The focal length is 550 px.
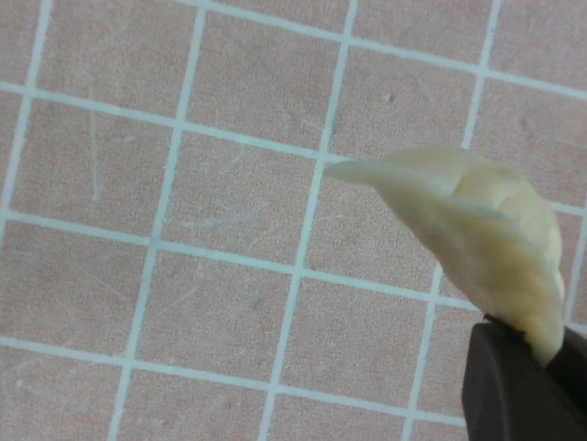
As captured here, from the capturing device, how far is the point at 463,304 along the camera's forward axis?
0.191 meters

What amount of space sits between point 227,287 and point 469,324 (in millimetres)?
85

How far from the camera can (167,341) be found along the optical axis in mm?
183

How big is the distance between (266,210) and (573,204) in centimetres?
10.7

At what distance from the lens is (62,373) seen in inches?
7.12

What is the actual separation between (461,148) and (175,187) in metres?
0.098

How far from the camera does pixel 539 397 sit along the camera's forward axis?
8.8cm

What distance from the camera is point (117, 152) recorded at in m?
0.182

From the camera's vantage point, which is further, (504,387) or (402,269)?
(402,269)

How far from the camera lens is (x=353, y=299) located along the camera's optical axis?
7.40 inches

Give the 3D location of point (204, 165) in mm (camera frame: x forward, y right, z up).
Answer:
(184, -30, 18)

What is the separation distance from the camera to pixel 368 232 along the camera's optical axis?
18.8cm

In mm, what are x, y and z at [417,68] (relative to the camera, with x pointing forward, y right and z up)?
(188, 42, 52)

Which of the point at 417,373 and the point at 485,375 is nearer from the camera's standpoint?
the point at 485,375

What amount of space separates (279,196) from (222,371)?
2.43 inches

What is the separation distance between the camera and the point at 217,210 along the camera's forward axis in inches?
7.26

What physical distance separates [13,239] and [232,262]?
0.070 metres

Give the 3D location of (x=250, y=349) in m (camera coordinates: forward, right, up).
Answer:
(0.185, -0.014, -0.043)

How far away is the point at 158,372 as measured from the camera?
18.3cm

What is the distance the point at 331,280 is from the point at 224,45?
8.6 cm

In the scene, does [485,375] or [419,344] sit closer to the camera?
[485,375]
